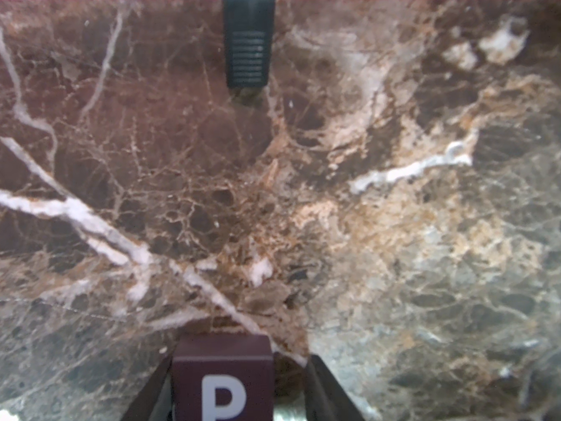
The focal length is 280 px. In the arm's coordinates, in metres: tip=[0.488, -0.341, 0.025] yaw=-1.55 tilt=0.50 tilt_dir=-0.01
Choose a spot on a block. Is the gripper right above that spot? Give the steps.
Block: pixel (223, 380)
Where the gripper would land: (240, 370)
Gap right in the picture ~ -0.005 m
Gap up in the picture ~ 0.003 m
Picture right, in the arm's axes = (cos(yaw), sin(yaw)) = (cos(-1.55), sin(-1.55)) = (0.021, -1.000)
Picture up, in the arm's axes = (-sin(yaw), cos(yaw)) = (1.000, 0.021)
Move = gap right * picture right + gap up * picture up = -0.005 * (0.021, -1.000) + 0.003 * (1.000, 0.021) = (0.003, 0.005) m
Target = tip + move = (0.488, -0.341) + (0.003, 0.005) = (0.491, -0.336) m
Length of the move = sqrt(0.003**2 + 0.005**2) = 0.006 m
Lined up (within 0.02 m)? 0.006 < 0.02, so yes
